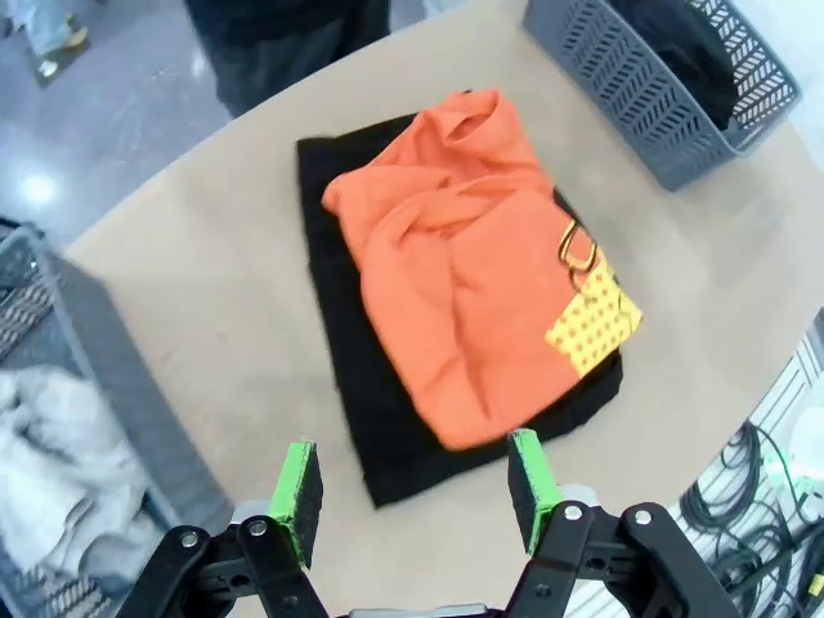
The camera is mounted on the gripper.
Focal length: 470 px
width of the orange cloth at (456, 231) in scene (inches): 6.9
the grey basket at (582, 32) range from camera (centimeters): 40.9
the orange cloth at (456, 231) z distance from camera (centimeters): 36.2
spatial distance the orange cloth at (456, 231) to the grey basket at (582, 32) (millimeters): 278
